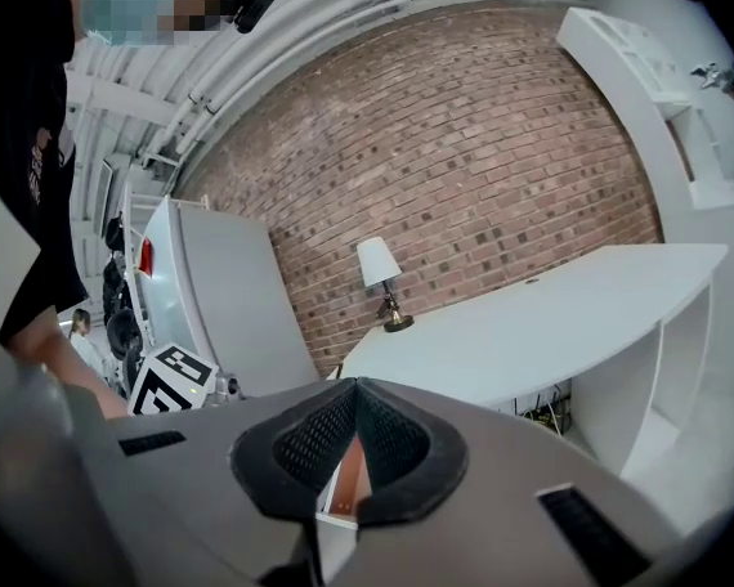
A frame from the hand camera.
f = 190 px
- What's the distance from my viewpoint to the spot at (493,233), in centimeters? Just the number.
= 75.3
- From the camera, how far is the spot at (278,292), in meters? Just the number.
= 0.962
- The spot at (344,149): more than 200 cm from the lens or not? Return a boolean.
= false
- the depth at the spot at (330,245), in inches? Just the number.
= 38.7
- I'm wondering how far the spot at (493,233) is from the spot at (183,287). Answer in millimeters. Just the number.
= 1237
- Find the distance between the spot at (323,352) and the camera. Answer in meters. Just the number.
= 1.107
